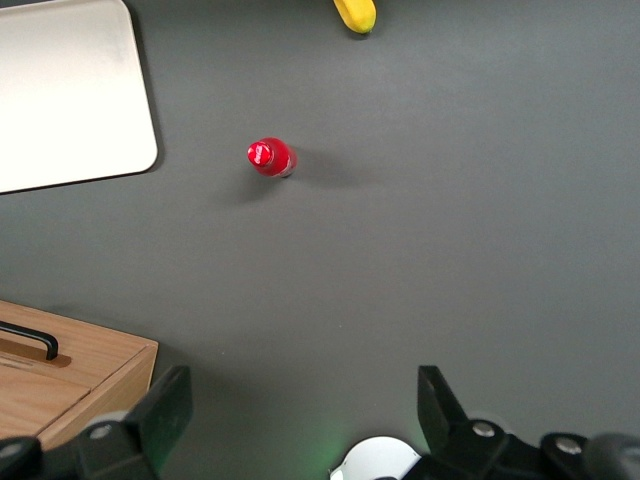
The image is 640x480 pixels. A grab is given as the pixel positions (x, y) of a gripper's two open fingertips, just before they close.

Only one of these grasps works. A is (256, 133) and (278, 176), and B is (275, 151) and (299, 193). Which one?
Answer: A

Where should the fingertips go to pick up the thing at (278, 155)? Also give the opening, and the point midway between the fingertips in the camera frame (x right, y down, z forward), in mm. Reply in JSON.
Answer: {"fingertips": [[261, 181], [272, 134]], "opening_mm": 61, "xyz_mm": [-74, -107, 499]}

